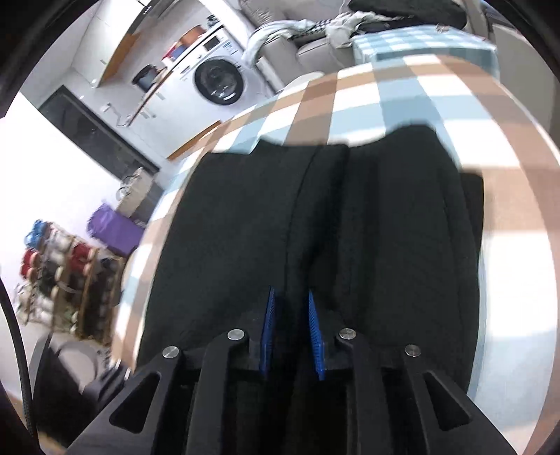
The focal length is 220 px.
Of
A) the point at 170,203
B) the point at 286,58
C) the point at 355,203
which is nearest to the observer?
the point at 355,203

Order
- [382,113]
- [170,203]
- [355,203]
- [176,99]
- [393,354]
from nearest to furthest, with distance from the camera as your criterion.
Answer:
1. [393,354]
2. [355,203]
3. [382,113]
4. [170,203]
5. [176,99]

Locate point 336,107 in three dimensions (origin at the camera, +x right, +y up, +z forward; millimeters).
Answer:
(67, 186, 254)

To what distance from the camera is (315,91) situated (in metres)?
0.313

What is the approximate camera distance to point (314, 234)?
13.5 cm

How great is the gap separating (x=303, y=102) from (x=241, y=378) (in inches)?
14.83

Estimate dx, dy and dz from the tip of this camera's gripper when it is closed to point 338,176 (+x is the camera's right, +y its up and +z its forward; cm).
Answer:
(3.6, 8.4, 2.4)

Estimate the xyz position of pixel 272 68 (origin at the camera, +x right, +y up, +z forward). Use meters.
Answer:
(-0.117, 1.215, 1.156)

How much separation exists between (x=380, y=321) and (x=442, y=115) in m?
0.222

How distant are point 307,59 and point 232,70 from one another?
0.657m

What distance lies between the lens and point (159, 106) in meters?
1.686

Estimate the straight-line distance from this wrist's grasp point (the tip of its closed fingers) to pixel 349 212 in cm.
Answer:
6.8

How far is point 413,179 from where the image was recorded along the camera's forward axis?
0.420 feet

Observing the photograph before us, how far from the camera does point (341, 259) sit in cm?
12.6

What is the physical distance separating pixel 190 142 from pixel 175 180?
7.399 feet

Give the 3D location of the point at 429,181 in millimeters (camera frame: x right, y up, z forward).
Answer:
(97, 41, 121)

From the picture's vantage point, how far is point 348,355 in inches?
2.56

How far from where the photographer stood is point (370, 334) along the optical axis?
0.099 m

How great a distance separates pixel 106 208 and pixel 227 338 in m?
1.687

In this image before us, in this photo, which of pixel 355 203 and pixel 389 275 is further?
pixel 355 203

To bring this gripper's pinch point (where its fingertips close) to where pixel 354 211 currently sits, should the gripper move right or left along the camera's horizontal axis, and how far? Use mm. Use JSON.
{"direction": "right", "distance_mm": 43}

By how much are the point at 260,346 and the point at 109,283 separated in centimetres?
182.9

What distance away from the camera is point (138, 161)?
2.297m

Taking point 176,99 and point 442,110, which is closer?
point 442,110

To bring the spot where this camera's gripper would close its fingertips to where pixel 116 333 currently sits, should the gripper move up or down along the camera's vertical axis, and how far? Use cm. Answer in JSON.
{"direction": "down", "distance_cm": 16.4}

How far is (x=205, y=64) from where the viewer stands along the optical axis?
1.223 metres

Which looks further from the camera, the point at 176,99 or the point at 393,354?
the point at 176,99
